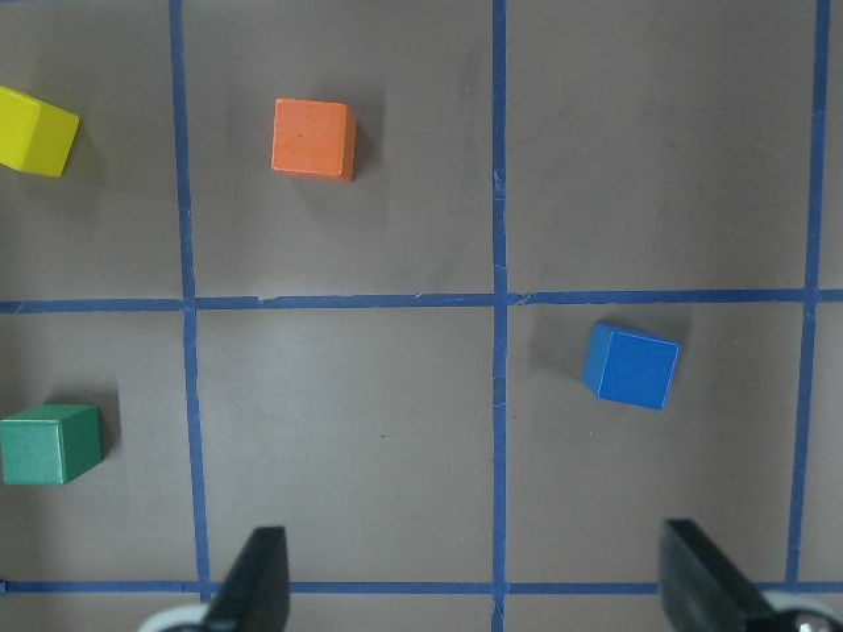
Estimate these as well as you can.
3D distance between the blue block at column 630, row 365 and the green cube at column 50, row 447	17 inches
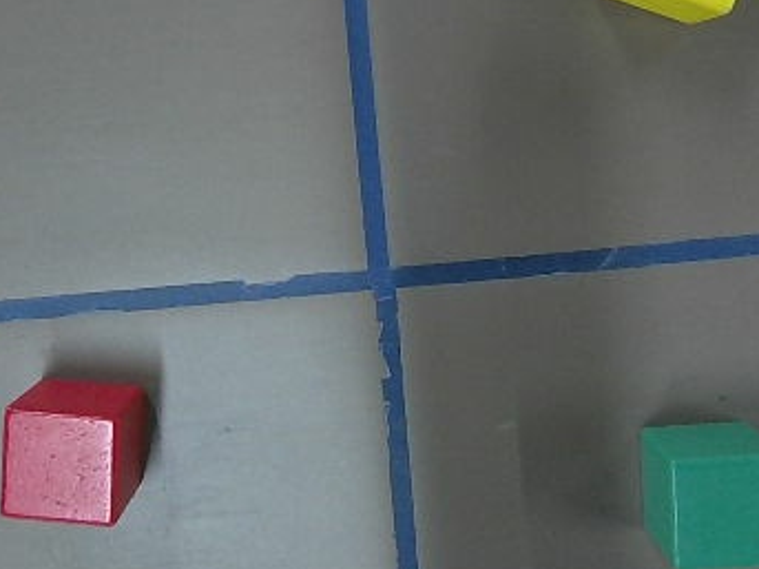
3D distance between the red block at column 74, row 435 and the green block at column 713, row 479	10 inches
